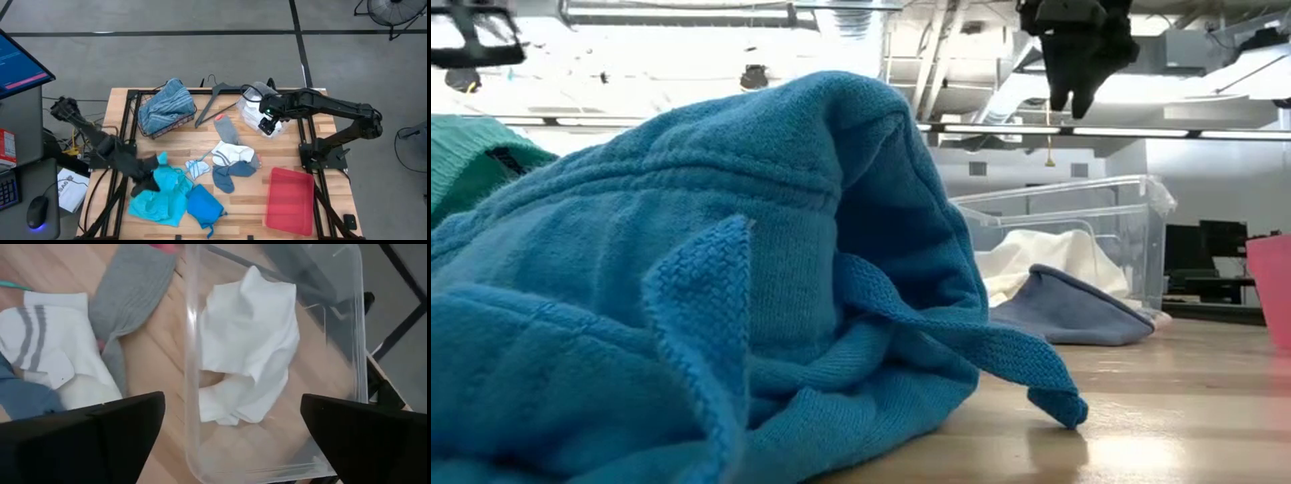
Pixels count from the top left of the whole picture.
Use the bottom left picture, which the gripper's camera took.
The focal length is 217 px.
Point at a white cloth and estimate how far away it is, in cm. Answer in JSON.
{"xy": [251, 344], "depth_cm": 26.6}
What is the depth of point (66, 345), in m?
0.288
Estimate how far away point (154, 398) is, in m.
0.093
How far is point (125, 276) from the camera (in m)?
0.320
